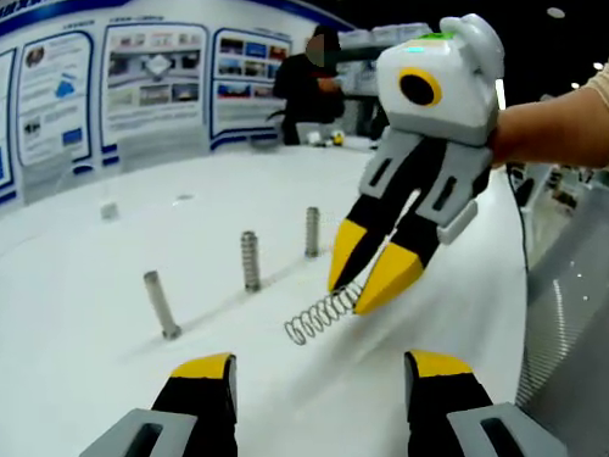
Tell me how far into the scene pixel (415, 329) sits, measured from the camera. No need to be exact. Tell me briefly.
Seen from the camera, pixel (415, 329) lies at a depth of 0.19 m.

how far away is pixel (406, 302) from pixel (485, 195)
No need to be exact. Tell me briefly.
The vector from pixel (485, 195) to pixel (406, 302) has a length of 0.61 m.

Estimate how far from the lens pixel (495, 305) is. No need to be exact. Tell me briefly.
Pixel (495, 305) lies at roughly 0.21 m from the camera.

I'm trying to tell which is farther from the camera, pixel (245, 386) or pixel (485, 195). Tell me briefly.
Depth comparison of pixel (245, 386) and pixel (485, 195): the farther is pixel (485, 195).

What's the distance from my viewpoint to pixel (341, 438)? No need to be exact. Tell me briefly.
In this image, the depth of pixel (341, 438) is roughly 0.11 m.

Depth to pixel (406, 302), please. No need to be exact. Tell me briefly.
The camera is separated from pixel (406, 302) by 0.22 m.

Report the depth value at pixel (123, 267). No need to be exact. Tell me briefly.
From where the picture was taken, pixel (123, 267) is about 0.26 m away.

